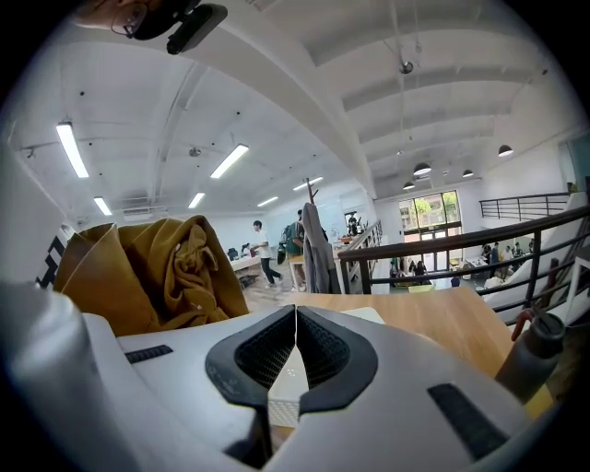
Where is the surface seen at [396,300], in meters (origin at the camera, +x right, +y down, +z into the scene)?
(0.545, 0.340, 0.615)

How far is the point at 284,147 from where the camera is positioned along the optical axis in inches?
136.64

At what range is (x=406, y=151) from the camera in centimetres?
383.3

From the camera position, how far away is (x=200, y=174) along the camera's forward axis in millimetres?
3579

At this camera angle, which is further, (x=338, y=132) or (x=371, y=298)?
(x=338, y=132)

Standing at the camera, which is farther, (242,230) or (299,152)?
(242,230)

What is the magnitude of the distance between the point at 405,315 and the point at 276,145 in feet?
13.550

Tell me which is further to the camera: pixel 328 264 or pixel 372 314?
pixel 328 264

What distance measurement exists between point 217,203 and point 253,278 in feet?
11.859

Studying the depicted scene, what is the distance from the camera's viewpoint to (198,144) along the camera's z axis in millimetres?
2372

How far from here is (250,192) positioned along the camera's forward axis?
20.067 feet

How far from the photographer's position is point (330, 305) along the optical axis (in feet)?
2.582

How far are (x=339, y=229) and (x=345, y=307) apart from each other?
17.058ft

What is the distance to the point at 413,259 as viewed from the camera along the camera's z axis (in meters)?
5.637

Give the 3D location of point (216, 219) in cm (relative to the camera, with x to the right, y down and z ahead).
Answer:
(-345.5, -78.5, 554.7)

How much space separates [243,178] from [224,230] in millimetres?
2515

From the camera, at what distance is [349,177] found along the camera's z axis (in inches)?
200.99

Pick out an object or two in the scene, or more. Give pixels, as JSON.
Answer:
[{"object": "garment", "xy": [156, 268]}]
